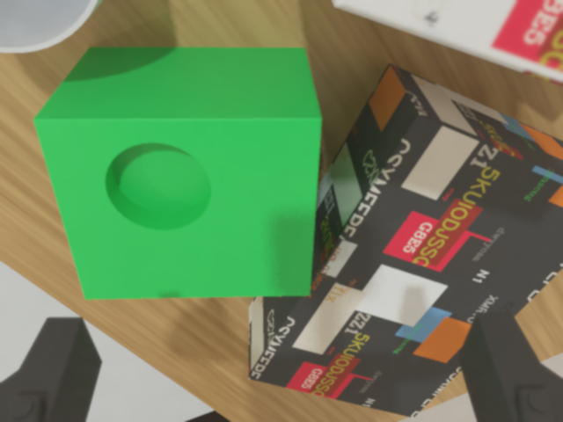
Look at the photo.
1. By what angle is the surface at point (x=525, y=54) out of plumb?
90 degrees
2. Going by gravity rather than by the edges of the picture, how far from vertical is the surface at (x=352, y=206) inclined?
0 degrees
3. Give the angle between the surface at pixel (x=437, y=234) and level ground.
0 degrees
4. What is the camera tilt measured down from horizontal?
54 degrees
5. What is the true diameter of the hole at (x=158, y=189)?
39 millimetres
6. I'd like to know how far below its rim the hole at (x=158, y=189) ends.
12 millimetres
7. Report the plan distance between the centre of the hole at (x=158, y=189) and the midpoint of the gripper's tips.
42 millimetres
